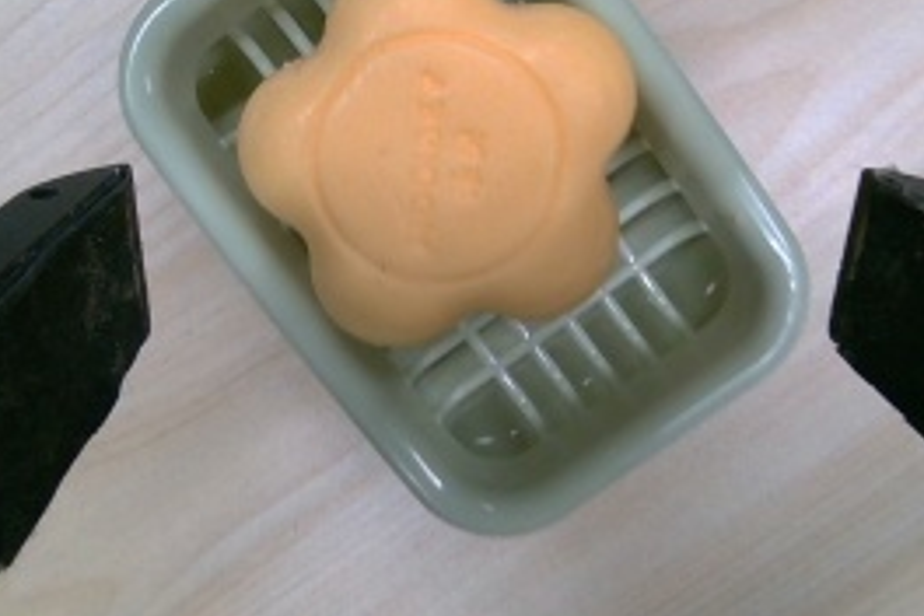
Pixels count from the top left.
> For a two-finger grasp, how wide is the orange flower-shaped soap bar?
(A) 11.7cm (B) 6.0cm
(B)
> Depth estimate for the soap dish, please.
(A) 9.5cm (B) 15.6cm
(B)
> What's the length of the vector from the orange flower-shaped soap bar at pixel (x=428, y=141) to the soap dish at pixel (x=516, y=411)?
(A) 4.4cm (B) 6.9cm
(B)
